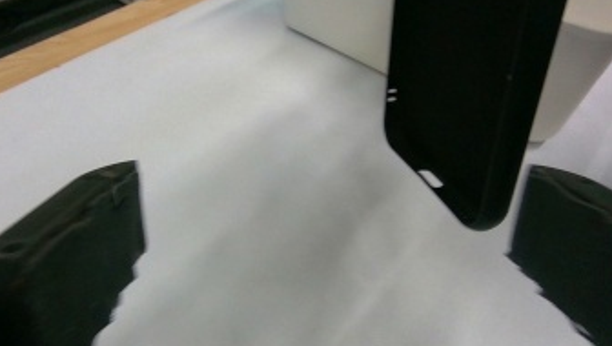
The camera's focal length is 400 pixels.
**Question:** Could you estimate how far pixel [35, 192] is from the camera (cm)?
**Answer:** I'd say 25.9 cm.

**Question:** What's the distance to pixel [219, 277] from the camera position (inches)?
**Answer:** Maybe 8.7 in.

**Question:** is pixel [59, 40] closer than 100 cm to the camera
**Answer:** yes

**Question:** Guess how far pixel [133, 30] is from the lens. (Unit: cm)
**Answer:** Roughly 43.4 cm from the viewpoint.

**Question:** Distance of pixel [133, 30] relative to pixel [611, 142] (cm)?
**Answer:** Best guess: 46.2 cm.

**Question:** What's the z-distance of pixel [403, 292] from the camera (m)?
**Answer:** Somewhere near 0.220 m.

